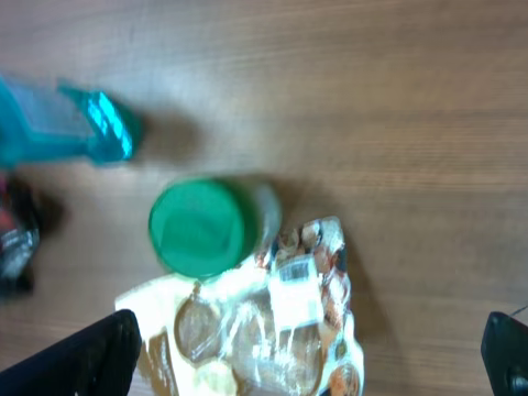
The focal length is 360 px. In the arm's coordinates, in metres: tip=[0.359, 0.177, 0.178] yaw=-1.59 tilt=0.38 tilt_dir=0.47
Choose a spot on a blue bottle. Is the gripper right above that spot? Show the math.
Blue bottle: at (30, 122)
Going straight down, the gripper lands at: (357, 220)
Gap right in the image ≈ -0.198 m
Gap up in the image ≈ 0.068 m
Image right, in the arm's axes = (cos(yaw), sin(yaw)) = (cos(-1.59), sin(-1.59)) = (-0.019, -1.000)
Image up, in the arm's axes = (-sin(yaw), cos(yaw)) = (1.000, -0.019)
Move = gap right × image right + gap up × image up = -0.198 × (-0.019, -1.000) + 0.068 × (1.000, -0.019) = (0.072, 0.197) m
New position = tip + move = (0.359, 0.177) + (0.072, 0.197) = (0.431, 0.374) m
Distance to move = √(0.072² + 0.197²) = 0.210 m
Lined up (within 0.02 m)? 0.210 ≥ 0.02, so no
